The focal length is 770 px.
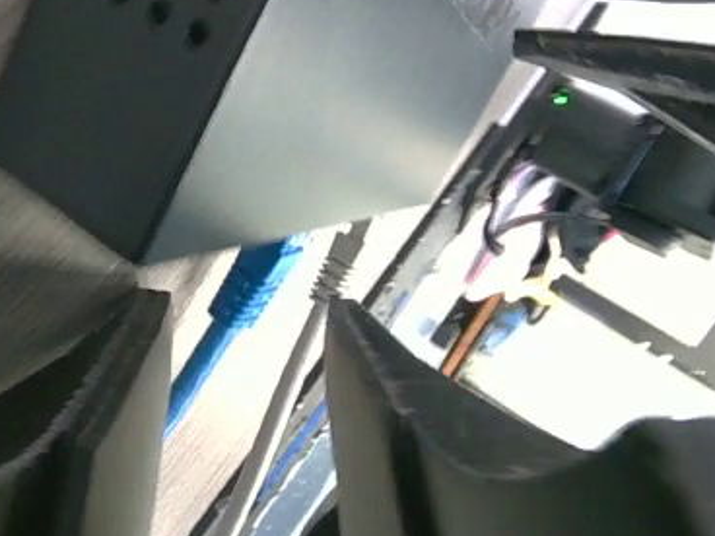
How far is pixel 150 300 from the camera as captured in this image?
13.1cm

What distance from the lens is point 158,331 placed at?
0.415 feet

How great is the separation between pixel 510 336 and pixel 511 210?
3.506m

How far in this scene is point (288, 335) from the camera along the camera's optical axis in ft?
0.930

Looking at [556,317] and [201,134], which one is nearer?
[201,134]

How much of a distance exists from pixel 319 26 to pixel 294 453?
41.7 cm

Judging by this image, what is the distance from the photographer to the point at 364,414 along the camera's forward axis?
95 millimetres

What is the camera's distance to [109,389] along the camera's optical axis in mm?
92

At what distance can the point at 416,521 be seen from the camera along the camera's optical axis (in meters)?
0.069

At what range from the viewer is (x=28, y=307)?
0.362 feet

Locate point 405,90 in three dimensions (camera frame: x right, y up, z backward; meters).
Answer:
(0.008, 0.030, -0.128)

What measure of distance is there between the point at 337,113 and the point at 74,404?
0.051 m

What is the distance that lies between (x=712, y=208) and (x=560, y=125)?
10.6 centimetres

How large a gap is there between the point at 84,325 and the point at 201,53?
0.075m

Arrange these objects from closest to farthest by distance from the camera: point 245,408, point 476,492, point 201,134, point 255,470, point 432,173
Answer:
point 476,492, point 201,134, point 432,173, point 255,470, point 245,408

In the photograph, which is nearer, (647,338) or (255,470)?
(255,470)

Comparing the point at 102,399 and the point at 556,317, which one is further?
the point at 556,317

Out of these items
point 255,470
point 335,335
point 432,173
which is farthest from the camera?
point 255,470

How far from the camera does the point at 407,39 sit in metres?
0.114

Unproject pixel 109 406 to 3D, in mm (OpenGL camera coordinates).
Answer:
(-29, -16, -87)

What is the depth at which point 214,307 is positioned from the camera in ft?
0.532

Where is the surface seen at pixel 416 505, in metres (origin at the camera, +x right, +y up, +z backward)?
(0.005, -0.020, -0.069)
